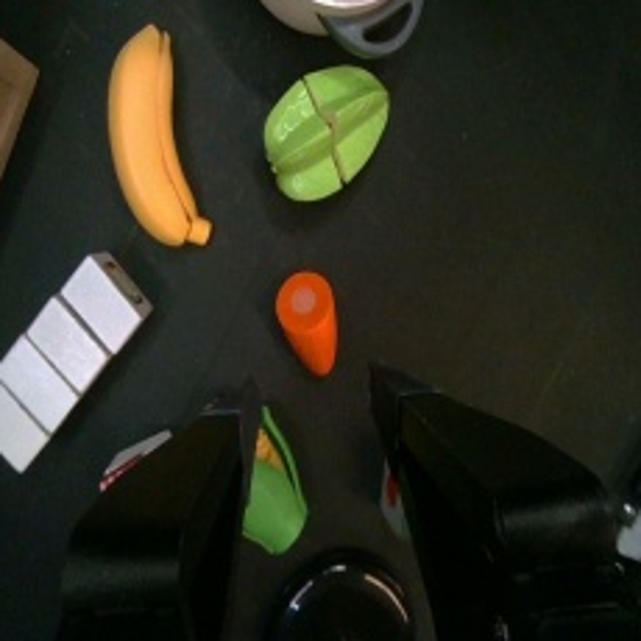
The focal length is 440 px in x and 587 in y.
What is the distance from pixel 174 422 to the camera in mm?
278

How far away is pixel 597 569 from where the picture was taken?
0.072 m

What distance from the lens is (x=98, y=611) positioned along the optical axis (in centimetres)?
6.8

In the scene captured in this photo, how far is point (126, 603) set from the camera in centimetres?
6.8

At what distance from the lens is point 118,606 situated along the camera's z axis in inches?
2.67

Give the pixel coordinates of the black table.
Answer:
[505,243]

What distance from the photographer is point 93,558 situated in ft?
0.224
